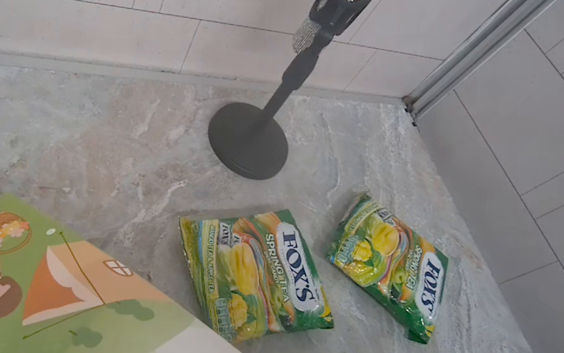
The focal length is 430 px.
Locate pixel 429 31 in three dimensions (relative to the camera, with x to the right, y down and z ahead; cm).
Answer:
(21.0, -20.6, 74.9)

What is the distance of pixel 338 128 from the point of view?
691mm

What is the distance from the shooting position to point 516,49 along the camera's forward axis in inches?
30.09

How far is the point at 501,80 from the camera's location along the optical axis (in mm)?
777

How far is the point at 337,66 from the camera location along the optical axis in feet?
2.429

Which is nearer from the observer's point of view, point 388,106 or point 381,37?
point 381,37

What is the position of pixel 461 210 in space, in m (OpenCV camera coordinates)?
(0.276, 0.054, 0.812)

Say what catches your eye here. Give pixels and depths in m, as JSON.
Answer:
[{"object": "black microphone stand", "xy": [249, 141], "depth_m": 0.574}]

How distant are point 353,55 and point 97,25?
40.3 centimetres

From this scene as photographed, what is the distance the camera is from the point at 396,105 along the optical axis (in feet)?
2.631

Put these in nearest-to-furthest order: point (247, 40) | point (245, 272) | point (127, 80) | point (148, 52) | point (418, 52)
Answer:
point (245, 272) < point (127, 80) < point (148, 52) < point (247, 40) < point (418, 52)

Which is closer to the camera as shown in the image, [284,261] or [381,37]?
[284,261]

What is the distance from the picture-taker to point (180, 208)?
18.69 inches

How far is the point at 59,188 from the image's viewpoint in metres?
0.406

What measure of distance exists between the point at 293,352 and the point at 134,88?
1.144ft

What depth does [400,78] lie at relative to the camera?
2.708 ft

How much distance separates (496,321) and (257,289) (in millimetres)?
358

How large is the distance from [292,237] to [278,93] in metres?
0.161
